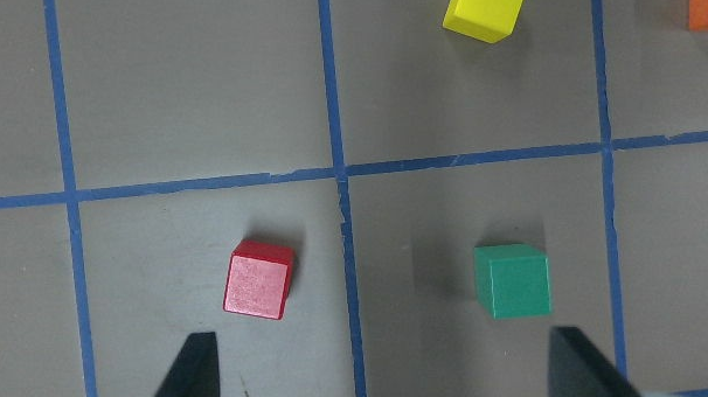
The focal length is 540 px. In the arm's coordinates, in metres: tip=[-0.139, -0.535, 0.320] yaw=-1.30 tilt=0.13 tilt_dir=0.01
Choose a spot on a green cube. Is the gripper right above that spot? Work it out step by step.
Green cube: pixel (512, 273)
Where the gripper would land: (342, 216)
Offset right in the picture: about 0.135 m
Offset up in the picture: about -0.045 m
Picture right, in the arm's axes = (cos(yaw), sin(yaw)) = (cos(-1.30), sin(-1.30)) = (0.267, -0.964)
Picture up, in the arm's axes = (-sin(yaw), cos(yaw)) = (0.964, 0.267)
Move = offset right * picture right + offset up * picture up = 0.135 * (0.267, -0.964) + (-0.045) * (0.964, 0.267) = (-0.007, -0.142) m
Target = tip + move = (-0.139, -0.535) + (-0.007, -0.142) = (-0.146, -0.677) m
Distance to move = sqrt((-0.007)^2 + (-0.142)^2) = 0.142 m
Lined up (within 0.02 m)? 0.142 >= 0.02, so no
